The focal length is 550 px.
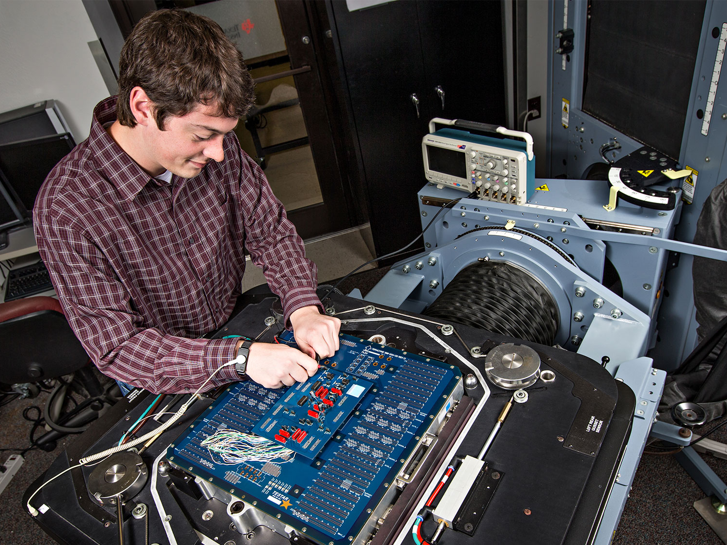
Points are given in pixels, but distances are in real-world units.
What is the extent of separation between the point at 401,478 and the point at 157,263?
35.0 inches

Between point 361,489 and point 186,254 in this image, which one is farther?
point 186,254

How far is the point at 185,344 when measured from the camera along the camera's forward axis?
1297 mm

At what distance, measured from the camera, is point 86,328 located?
1.31m

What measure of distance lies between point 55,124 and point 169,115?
222 cm

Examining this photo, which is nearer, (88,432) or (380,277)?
(88,432)

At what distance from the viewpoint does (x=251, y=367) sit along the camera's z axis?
1.22m

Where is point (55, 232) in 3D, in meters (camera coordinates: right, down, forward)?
(-0.72, -0.09, 1.27)

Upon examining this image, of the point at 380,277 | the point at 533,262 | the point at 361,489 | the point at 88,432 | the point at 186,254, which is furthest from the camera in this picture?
the point at 380,277

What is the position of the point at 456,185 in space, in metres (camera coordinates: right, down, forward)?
(0.36, -0.34, 2.16)

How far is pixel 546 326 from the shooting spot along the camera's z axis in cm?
179

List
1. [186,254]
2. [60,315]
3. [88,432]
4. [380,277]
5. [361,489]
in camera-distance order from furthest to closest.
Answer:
[380,277], [60,315], [186,254], [88,432], [361,489]

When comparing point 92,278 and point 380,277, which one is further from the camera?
point 380,277

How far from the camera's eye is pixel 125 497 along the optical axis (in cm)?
108

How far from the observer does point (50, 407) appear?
115 inches

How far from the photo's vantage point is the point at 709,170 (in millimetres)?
1802

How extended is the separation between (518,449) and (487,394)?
140 millimetres

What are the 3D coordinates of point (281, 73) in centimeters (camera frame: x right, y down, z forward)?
(-50, -120, 331)

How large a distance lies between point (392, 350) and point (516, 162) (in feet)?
3.18

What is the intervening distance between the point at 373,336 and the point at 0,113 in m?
2.80

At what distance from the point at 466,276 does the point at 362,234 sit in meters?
2.12

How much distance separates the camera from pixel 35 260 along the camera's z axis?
3.06 m

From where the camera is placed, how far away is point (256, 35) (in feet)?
10.6
